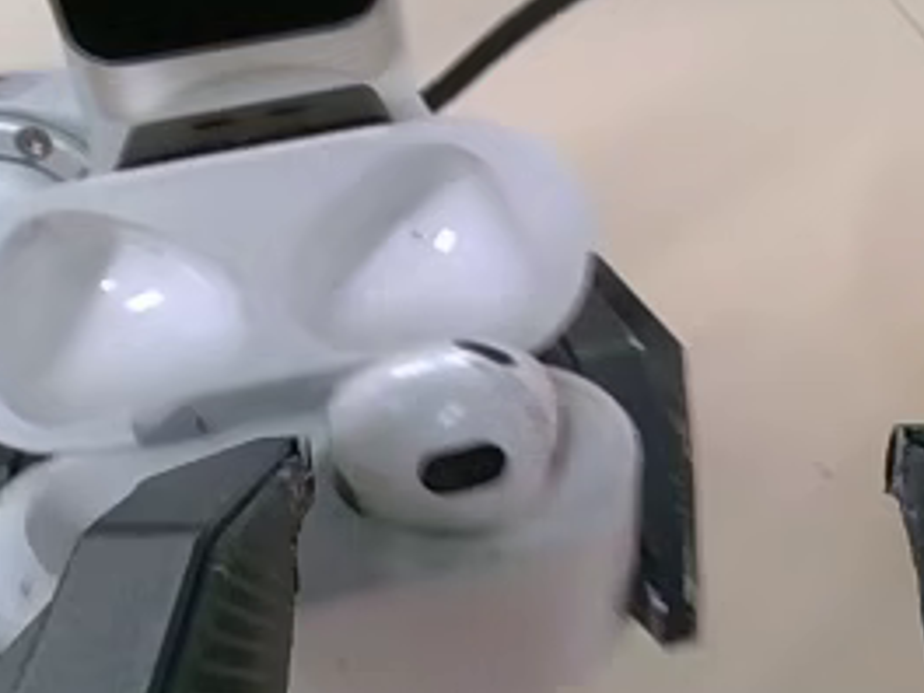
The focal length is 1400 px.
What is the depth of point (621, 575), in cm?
12.7
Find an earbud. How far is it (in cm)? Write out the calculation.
Position in the image: (442, 432)
Endpoints: (330, 435), (561, 435)
Span in pixels = 561 − 330 = 231 px
Actual span ≈ 1.8 cm
Distance from the camera = focal length × actual span ÷ span in pixels = 1400 × 1.8 ÷ 231 = 10.9 cm
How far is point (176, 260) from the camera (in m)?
0.138
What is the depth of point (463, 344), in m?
0.111
